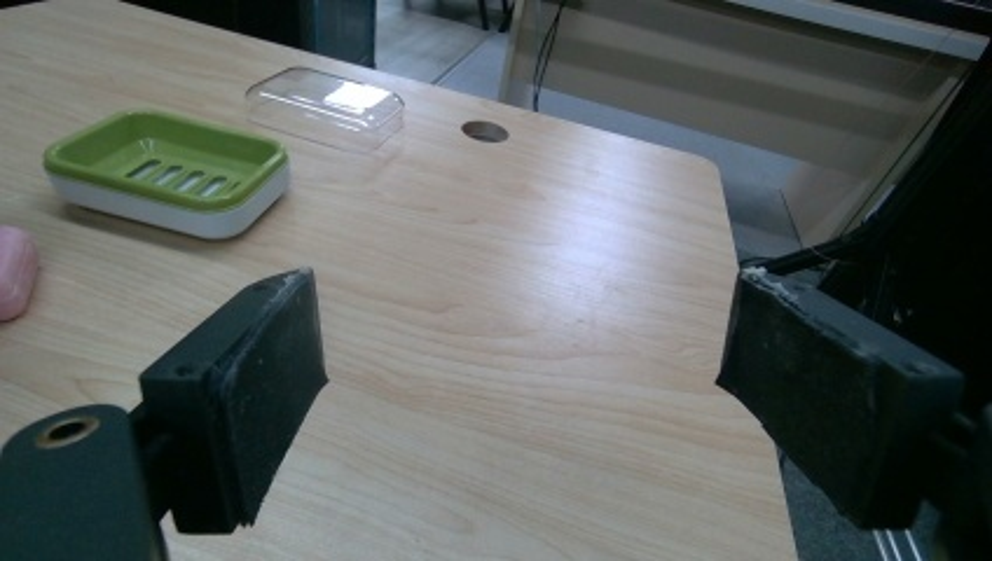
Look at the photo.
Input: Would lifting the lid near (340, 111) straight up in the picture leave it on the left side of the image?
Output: Yes.
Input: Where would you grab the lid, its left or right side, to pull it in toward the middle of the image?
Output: Right.
